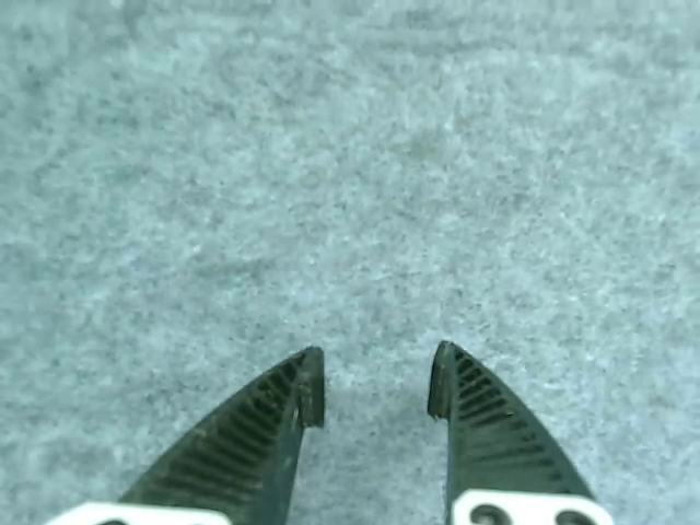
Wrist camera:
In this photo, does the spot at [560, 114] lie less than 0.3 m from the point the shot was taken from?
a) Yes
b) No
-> a
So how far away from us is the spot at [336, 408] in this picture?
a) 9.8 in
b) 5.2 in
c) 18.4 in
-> b
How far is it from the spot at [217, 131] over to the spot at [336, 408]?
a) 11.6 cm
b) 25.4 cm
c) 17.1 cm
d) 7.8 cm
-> d
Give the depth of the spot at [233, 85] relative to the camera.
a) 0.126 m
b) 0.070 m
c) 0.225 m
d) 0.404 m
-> a
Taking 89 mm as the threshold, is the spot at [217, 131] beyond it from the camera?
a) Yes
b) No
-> a
